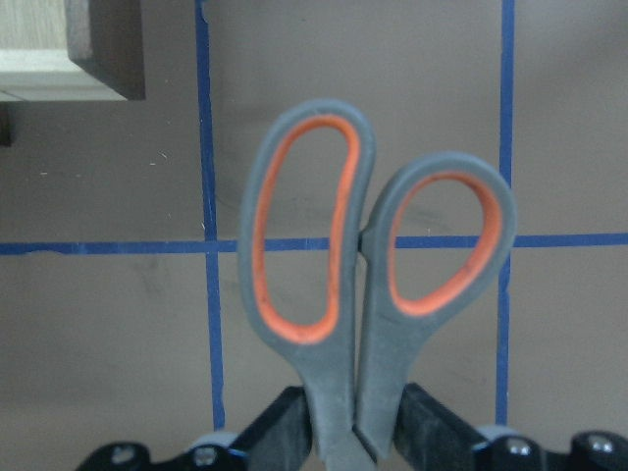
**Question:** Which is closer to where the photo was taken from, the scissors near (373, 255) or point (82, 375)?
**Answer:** the scissors near (373, 255)

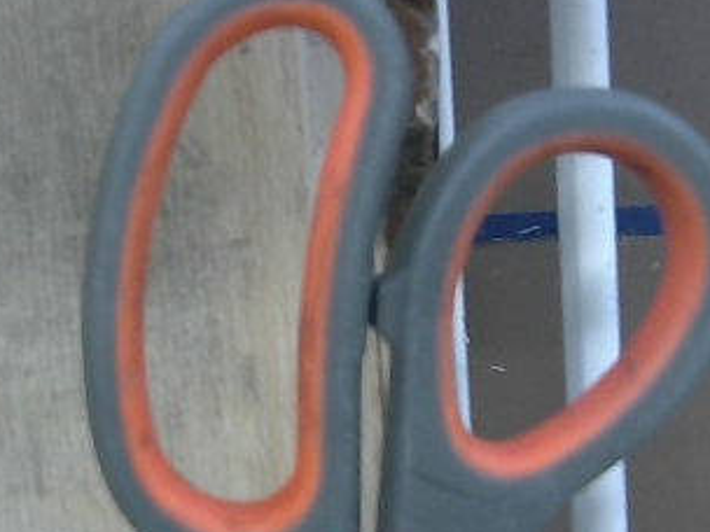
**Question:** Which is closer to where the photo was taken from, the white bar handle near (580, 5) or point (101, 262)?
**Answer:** point (101, 262)

